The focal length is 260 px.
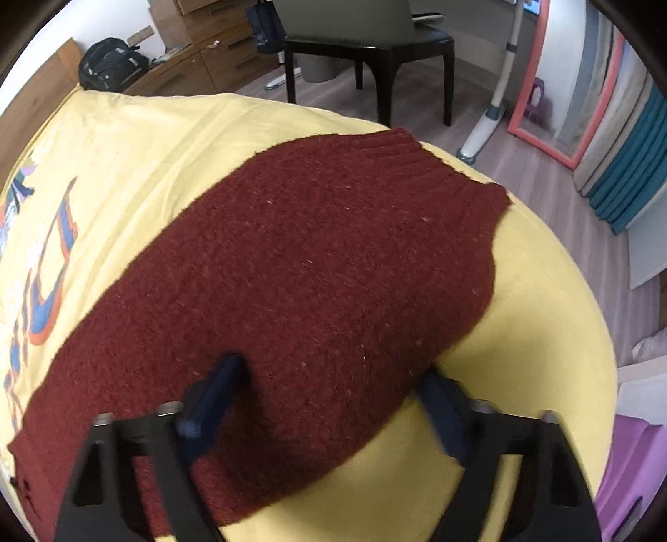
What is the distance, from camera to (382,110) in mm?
566

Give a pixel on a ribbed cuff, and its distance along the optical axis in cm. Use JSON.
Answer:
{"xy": [438, 166], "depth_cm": 14.7}

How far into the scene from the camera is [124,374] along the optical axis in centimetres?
10.2

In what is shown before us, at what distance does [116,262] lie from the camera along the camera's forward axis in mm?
138

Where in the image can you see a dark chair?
(375, 45)

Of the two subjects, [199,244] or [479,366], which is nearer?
[479,366]

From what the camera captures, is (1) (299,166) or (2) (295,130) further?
(2) (295,130)

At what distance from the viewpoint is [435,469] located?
82 millimetres

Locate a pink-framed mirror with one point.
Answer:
[554, 84]

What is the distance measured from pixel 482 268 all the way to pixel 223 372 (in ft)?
0.419

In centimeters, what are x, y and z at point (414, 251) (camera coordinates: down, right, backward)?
(-1.6, 4.0, -11.4)

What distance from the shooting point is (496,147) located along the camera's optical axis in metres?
0.792

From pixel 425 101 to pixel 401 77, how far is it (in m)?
0.297

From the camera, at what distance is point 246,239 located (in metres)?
0.123

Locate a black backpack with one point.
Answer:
[112, 62]

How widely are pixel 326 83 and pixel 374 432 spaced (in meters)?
1.449

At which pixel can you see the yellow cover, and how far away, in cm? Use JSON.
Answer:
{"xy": [542, 333], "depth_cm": 9.9}

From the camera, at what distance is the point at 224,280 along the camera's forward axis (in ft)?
0.378

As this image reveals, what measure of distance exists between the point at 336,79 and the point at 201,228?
1.398 meters

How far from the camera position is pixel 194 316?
11.0 centimetres

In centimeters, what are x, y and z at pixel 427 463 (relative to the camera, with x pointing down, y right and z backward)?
(7.4, 4.1, -8.3)
